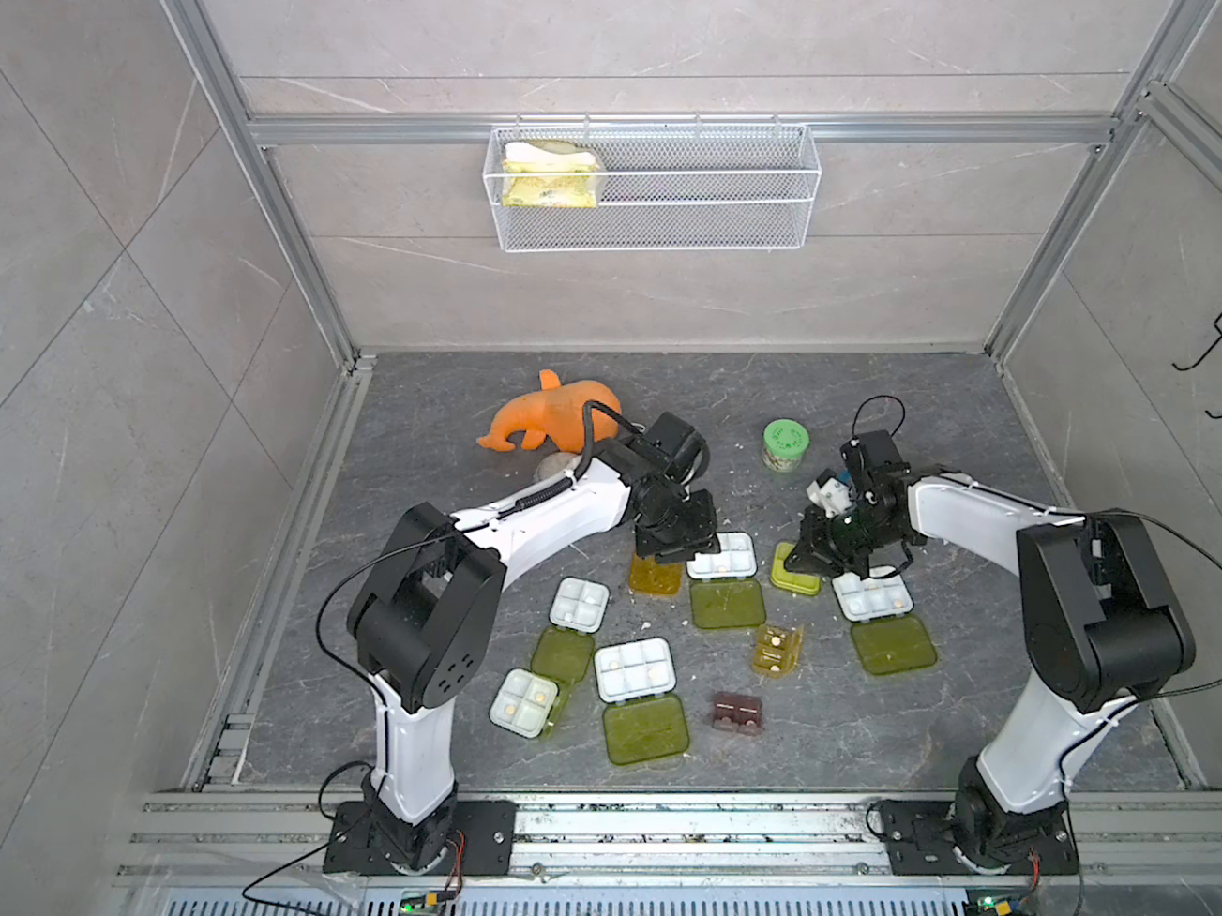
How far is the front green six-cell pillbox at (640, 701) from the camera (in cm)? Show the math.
Real size ≈ 9.0 cm
Endpoints: (605, 709), (676, 693)
Size in pixels = √((676 − 605)² + (709 − 693)²) = 73 px
Focal length ≈ 680 px
Depth = focal length × real size ÷ size in pixels = 680 × 9.0 ÷ 73 = 83.8 cm
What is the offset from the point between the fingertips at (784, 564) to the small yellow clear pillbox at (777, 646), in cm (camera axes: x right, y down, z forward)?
-2.0, 9.3, -5.4
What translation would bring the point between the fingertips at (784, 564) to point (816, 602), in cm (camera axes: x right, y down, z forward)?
4.2, 5.0, -0.5
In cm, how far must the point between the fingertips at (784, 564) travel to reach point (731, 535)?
8.6
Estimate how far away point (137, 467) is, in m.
0.771
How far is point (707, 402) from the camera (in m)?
1.157
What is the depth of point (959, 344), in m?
1.268
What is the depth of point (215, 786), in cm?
81.4
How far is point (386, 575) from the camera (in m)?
0.515
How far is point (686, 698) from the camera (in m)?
0.850
